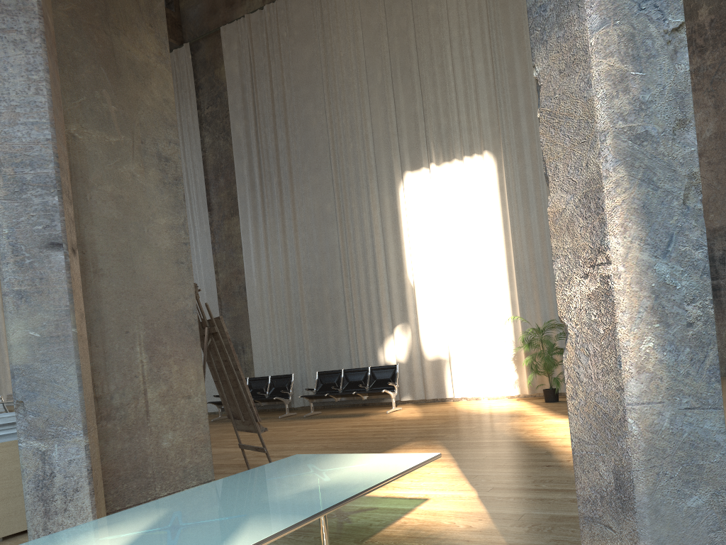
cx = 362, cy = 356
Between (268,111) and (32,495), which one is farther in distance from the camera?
(268,111)

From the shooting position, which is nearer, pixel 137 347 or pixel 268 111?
pixel 137 347

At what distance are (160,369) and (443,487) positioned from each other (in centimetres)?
233

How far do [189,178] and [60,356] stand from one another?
12.6 meters

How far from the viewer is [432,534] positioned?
369cm

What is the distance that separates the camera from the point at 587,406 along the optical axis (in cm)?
190

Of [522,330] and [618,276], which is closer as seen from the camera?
[618,276]

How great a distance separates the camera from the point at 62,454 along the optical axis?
3150 millimetres

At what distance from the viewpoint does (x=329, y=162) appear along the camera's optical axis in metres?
12.8

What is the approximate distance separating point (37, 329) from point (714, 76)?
1022 centimetres

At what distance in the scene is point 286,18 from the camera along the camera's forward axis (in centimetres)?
1303

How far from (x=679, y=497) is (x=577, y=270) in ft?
2.33

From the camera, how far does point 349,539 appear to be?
3.74 m

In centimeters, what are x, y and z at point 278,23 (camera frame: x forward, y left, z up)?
(1317, 179, 705)

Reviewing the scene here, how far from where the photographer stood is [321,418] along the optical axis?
11.3 m

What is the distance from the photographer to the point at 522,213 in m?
10.8

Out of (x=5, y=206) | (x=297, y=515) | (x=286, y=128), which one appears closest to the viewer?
(x=297, y=515)

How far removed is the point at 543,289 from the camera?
10.7 metres

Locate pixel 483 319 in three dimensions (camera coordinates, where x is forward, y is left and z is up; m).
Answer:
(11.25, -2.18, 0.67)

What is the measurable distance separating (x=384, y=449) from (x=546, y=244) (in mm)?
5479

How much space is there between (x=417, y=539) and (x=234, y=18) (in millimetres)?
13855

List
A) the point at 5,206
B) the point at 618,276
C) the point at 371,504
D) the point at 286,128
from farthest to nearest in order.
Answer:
the point at 286,128, the point at 371,504, the point at 5,206, the point at 618,276

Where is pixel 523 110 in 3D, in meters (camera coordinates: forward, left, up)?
(10.72, -2.76, 4.24)
